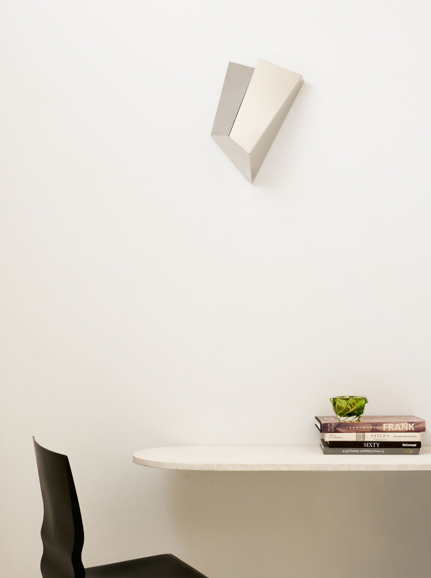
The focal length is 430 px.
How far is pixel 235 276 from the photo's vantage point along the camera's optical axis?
151cm

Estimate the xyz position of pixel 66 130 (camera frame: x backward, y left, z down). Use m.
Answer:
(-1.56, 0.54, -0.57)

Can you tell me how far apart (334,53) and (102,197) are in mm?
959

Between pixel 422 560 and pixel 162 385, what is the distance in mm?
1041

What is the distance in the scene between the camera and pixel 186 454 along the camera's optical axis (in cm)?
127

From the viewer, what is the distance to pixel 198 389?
149 centimetres

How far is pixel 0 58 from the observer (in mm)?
1575

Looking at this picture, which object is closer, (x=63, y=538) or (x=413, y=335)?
(x=63, y=538)

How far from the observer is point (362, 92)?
1.51 metres

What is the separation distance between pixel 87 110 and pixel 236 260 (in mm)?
762

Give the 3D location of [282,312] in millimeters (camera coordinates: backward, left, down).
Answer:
(-1495, -232, 82)

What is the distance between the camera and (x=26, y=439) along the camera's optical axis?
1.52 metres

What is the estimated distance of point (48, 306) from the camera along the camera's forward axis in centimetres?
154

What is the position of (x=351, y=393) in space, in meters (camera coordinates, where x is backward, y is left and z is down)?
(-1.46, -0.46, 0.35)

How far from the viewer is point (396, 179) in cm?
150

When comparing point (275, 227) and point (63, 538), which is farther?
point (275, 227)

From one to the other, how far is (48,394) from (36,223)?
2.00 ft

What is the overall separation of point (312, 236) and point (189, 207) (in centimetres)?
44

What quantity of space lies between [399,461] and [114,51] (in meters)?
1.61

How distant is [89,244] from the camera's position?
5.04 feet

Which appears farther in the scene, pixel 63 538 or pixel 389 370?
pixel 389 370
